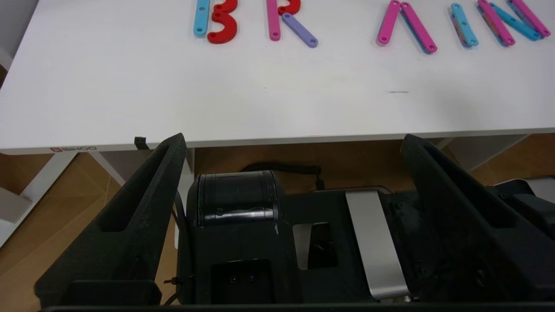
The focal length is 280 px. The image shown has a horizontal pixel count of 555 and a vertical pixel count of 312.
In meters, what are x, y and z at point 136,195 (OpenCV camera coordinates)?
(-0.045, 0.013, 0.091)

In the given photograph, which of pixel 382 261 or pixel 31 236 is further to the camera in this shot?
pixel 31 236

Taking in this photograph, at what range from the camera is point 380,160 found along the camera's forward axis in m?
1.17

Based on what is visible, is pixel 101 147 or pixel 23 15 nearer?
pixel 101 147

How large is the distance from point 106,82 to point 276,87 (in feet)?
0.79

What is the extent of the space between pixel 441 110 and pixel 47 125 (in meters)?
0.55

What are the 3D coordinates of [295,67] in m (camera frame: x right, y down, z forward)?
(0.032, -0.134, 0.437)

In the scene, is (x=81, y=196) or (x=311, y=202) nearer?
(x=311, y=202)

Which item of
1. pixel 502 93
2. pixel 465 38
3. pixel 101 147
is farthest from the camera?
pixel 465 38

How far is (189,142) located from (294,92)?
0.546 feet

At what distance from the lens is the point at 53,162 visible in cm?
108.5

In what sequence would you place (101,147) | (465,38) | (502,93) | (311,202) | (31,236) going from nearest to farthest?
(101,147)
(311,202)
(502,93)
(465,38)
(31,236)

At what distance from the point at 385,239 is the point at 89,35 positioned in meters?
0.53

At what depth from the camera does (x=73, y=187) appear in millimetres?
1061

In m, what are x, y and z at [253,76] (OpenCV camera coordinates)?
(-0.033, -0.116, 0.420)

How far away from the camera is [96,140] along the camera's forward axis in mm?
346

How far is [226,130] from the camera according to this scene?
37.2 cm

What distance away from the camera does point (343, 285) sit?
350mm

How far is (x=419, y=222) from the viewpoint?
1.352 ft

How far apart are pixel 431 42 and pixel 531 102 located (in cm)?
18.6

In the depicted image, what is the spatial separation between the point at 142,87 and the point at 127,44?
9.1 centimetres

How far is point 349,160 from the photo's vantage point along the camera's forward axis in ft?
3.76

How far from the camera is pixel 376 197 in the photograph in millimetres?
406
